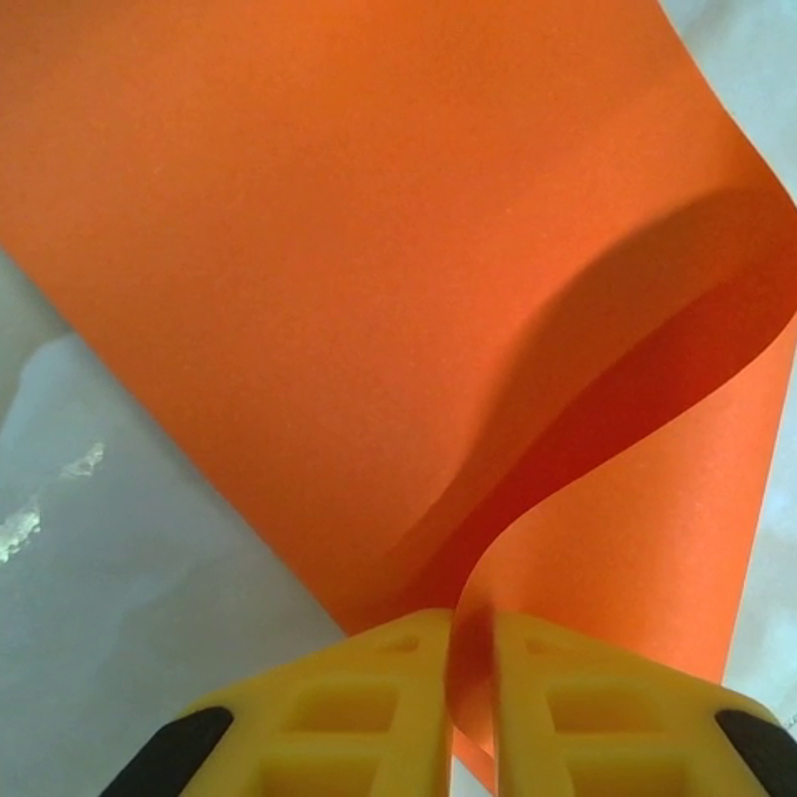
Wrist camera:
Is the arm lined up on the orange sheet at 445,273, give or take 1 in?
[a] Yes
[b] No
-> b
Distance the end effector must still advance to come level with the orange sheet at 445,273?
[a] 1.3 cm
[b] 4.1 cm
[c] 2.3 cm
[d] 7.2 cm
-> c
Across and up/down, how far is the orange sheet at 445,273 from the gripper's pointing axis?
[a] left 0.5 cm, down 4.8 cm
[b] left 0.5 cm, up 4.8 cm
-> b
